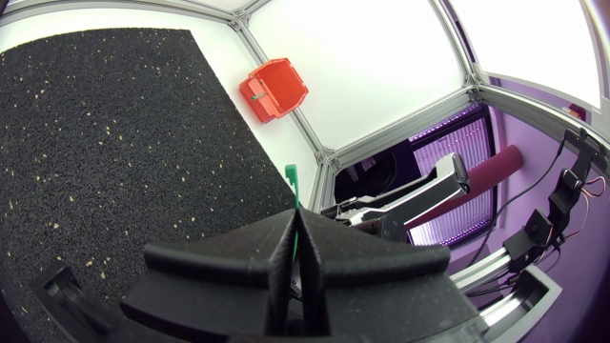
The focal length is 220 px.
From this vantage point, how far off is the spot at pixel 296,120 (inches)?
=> 33.6 in
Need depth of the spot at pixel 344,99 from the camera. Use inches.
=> 32.1 in
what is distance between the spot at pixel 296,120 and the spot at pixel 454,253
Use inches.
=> 154.0 in
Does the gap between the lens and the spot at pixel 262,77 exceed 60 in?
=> no
